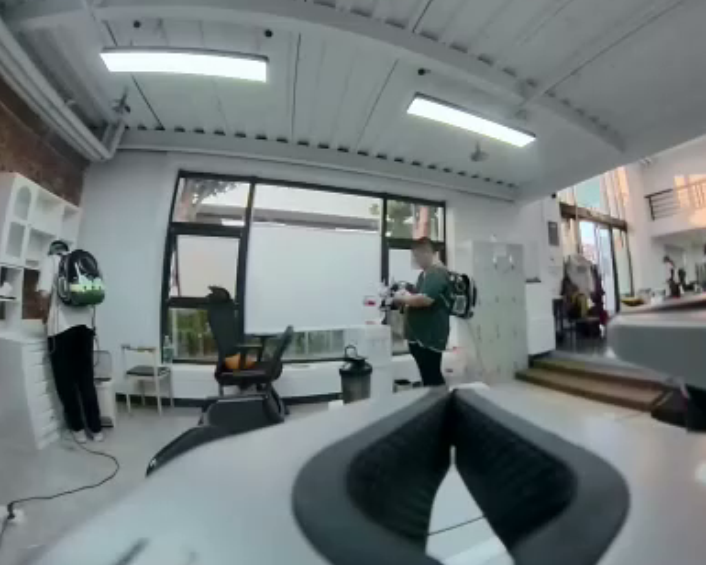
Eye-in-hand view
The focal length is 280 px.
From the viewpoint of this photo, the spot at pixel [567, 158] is 255 centimetres away.
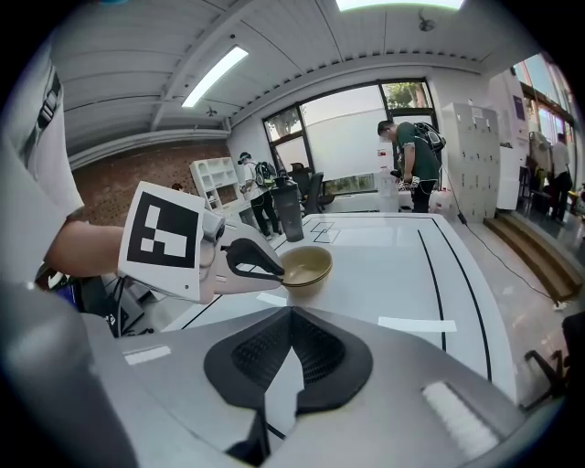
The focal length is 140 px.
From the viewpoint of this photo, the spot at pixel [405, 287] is 20 centimetres away.
